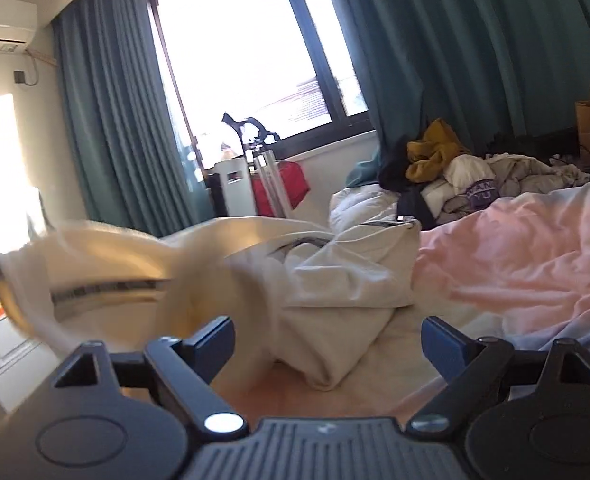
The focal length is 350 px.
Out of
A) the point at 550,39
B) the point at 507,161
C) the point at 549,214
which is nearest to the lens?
the point at 549,214

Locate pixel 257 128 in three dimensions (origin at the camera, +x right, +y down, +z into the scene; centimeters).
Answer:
(-15.3, -44.1, 135.6)

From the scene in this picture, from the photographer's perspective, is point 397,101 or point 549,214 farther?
point 397,101

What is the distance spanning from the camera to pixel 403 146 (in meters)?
1.430

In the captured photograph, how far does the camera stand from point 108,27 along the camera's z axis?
5.663 ft

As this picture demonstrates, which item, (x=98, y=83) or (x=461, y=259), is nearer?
(x=461, y=259)

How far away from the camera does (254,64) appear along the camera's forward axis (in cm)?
184.0

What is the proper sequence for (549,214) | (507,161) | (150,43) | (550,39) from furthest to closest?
(150,43) > (550,39) > (507,161) > (549,214)

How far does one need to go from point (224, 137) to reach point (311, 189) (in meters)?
0.643

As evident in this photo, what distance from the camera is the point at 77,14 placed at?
178.4cm

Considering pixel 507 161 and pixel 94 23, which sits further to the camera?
pixel 94 23

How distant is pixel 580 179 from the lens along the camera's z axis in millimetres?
1011

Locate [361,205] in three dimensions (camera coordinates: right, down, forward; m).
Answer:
(0.246, -0.130, 1.298)

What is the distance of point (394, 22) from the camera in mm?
1368

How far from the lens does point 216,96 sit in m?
1.935

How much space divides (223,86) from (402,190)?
1262 millimetres

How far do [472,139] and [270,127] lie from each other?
109.8 cm

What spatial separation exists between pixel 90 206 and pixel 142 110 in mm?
720

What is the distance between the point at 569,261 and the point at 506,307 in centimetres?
11.6

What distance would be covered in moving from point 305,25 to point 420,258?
66.04 inches

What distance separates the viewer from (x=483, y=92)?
4.638 feet

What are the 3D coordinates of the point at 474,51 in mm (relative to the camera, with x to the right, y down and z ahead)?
(836, -916, 1357)

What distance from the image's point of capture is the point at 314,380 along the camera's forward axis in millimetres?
363
